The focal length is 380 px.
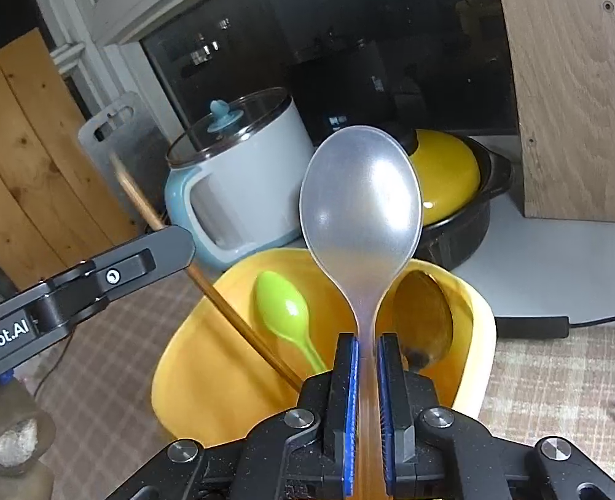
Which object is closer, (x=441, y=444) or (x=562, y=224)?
(x=441, y=444)

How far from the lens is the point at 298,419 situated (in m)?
0.08

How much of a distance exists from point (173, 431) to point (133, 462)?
23.1cm

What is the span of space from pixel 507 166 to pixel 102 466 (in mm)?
492

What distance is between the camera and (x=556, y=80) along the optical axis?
0.772 feet

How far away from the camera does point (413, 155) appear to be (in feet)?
0.97

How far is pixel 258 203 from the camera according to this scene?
0.41 m

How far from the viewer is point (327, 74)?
0.48 metres

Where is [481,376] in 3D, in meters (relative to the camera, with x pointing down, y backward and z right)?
(0.042, -0.110, 0.056)

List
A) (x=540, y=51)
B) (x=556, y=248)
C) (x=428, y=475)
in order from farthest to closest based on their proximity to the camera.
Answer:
1. (x=556, y=248)
2. (x=540, y=51)
3. (x=428, y=475)

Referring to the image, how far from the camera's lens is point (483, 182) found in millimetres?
281

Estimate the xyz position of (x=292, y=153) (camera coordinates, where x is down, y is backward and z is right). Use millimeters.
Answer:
(-105, -407, -18)

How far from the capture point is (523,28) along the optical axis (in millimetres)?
226

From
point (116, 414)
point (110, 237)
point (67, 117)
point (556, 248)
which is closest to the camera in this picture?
point (556, 248)

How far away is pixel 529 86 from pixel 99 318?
0.62m

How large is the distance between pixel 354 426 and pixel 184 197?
34.0cm

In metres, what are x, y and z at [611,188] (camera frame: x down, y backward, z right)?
(-0.057, -0.258, 0.271)

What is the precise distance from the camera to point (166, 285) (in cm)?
50.0

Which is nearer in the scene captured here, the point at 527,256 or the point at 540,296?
the point at 540,296

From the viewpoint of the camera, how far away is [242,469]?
6.4 cm

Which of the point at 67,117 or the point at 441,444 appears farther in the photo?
the point at 67,117

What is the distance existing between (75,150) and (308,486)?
25.71 inches

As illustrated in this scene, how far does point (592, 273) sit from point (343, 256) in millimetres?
270
